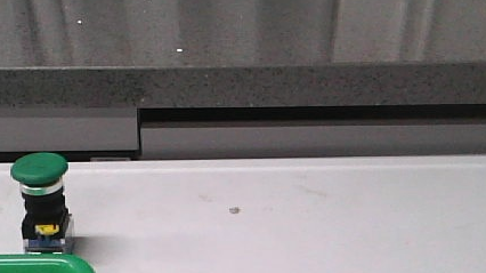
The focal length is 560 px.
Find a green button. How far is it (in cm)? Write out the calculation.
Pixel: (41, 168)
Opposite edges: (10, 173), (67, 165)
Apparent span = √((67 − 10)² + (173 − 165)²) = 58 px
Physical span ≈ 3.8 cm
Depth = focal length × physical span / apparent span = 560 × 3.8 / 58 = 36.7 cm
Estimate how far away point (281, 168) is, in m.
0.543
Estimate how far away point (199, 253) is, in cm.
42.6
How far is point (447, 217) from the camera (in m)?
0.467
